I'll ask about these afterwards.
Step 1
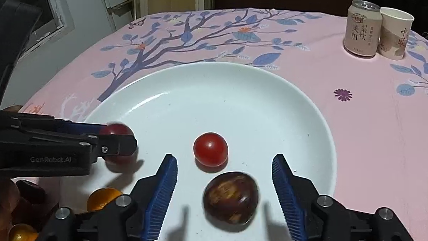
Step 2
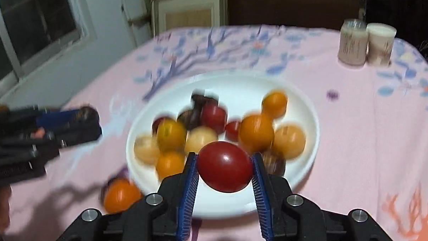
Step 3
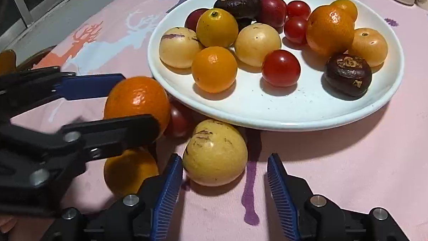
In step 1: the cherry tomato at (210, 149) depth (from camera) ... 18.0 cm.
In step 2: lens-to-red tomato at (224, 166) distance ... 10.7 cm.
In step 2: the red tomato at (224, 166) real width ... 3.2 cm.
